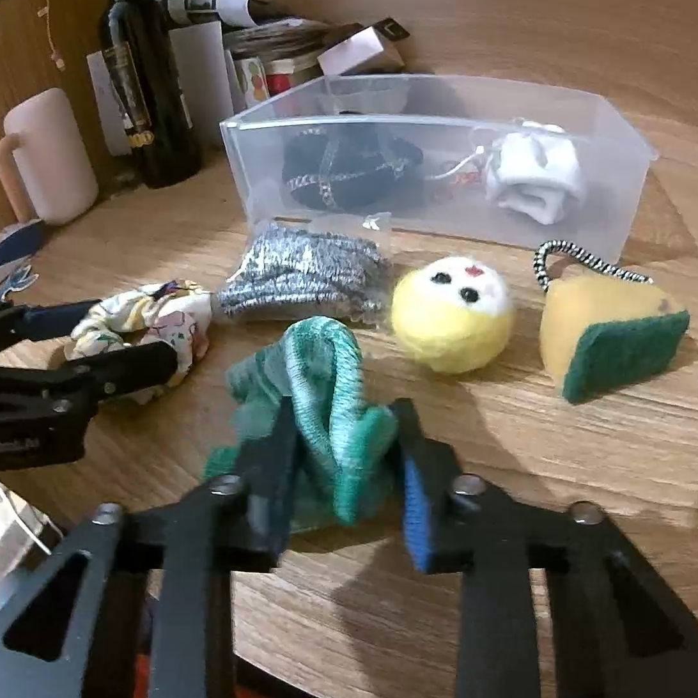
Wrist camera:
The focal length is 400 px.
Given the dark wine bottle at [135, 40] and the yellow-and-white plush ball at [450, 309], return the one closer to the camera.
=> yellow-and-white plush ball
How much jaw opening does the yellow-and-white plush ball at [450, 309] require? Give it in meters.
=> 0.04
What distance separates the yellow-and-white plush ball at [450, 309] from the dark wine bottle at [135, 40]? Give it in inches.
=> 15
